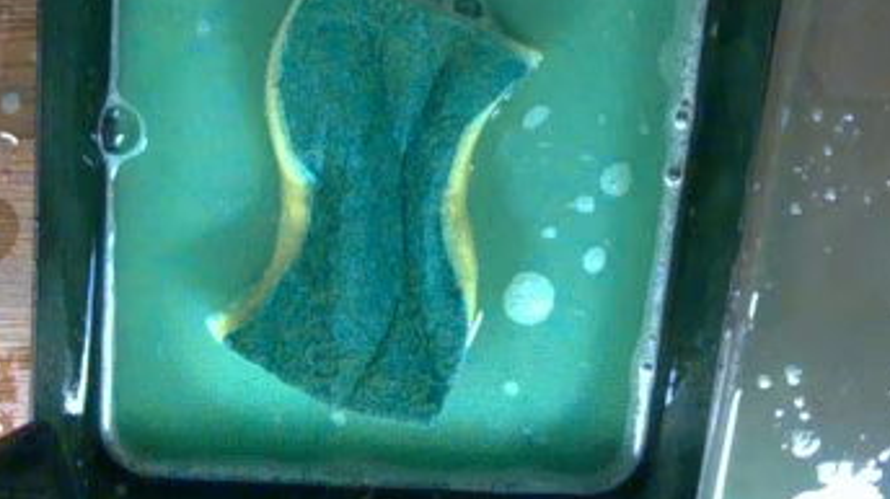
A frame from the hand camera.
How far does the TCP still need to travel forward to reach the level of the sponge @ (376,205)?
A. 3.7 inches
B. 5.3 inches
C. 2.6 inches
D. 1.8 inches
B
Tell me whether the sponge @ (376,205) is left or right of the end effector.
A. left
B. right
A
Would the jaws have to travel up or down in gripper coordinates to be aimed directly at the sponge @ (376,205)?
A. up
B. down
B
